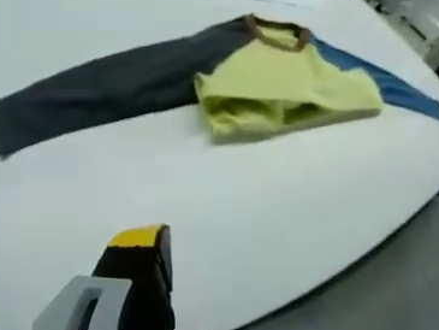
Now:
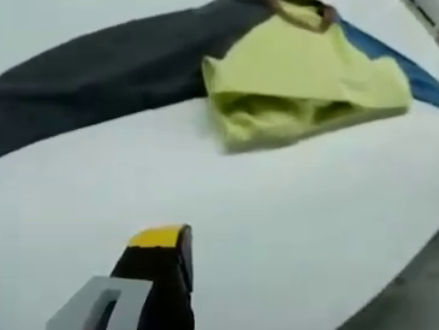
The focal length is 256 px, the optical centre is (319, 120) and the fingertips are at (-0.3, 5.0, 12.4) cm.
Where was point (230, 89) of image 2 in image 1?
[214, 94]
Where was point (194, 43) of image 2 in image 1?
[188, 64]
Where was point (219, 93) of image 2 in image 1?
[206, 98]
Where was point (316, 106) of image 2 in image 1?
[286, 108]
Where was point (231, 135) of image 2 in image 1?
[216, 130]
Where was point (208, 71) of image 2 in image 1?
[199, 84]
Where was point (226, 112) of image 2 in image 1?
[213, 114]
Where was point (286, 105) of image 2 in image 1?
[260, 107]
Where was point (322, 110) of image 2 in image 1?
[292, 111]
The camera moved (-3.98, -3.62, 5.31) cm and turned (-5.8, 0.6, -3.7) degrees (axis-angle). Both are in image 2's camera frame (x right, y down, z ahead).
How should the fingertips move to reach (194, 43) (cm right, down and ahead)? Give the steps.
In image 1: (188, 64)
Lens distortion: too large to triangulate
Estimated depth ≈ 24.7 cm
Right of the camera ≈ -13.7 cm
Down from the camera ≈ -8.4 cm
From the fingertips = (right, down, depth) - fingertips = (-13.7, -8.4, 24.7) - (-0.3, 5.0, 12.4) = (-13.4, -13.4, 12.3) cm
If I closed now, would that point be between the fingertips? no
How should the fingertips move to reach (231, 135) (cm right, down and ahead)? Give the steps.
In image 1: (216, 130)
Lens distortion: small
Corrected for the turn = (216, 130) rotated by (5.8, -0.6, 3.7) degrees = (213, 97)
Parallax in y = 97 - 135 = -38 px
Pixels from centre = 97 - 120 = -23 px
Depth = (focal length * move down - pixels from centre * move ahead) / parallax = (256 * (-3.62) - (-23) * 5.31) / (-38) = (-926.72 - (-122.13)) / (-38) = -804.59 / (-38) = 21.2 cm
Right of the camera ≈ -7.6 cm
Down from the camera ≈ 1.3 cm
From the fingertips = (right, down, depth) - fingertips = (-7.6, 1.3, 21.2) - (-0.3, 5.0, 12.4) = (-7.3, -3.7, 8.8) cm
If I closed now, would that point be between the fingertips? no
